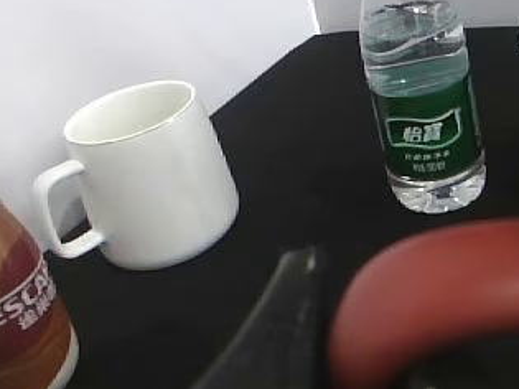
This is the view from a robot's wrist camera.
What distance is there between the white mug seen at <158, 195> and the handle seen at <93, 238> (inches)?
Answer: 2.0 inches
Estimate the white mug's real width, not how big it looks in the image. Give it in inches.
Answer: 4.4 inches
